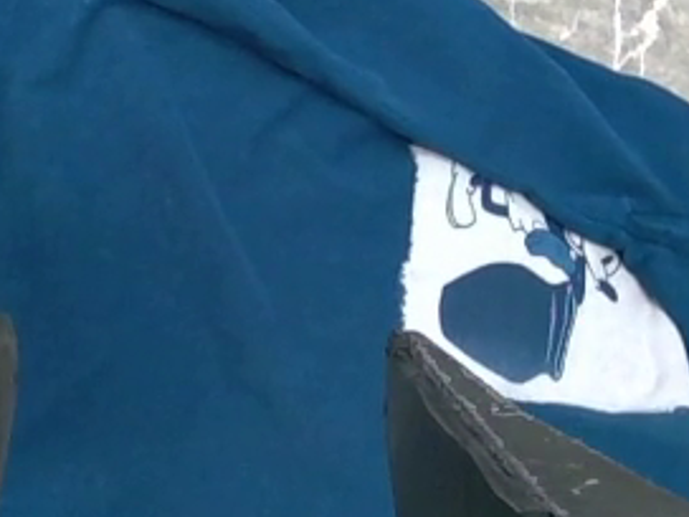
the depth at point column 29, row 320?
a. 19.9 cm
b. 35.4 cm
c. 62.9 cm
b. 35.4 cm
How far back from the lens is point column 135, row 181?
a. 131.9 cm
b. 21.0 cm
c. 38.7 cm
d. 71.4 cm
c. 38.7 cm
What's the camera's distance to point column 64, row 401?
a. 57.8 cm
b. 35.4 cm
b. 35.4 cm
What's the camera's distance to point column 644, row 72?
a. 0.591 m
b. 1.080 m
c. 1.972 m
a. 0.591 m
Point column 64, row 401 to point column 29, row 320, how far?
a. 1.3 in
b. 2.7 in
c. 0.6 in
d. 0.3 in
a. 1.3 in
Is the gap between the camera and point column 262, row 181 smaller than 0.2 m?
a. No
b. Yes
a. No
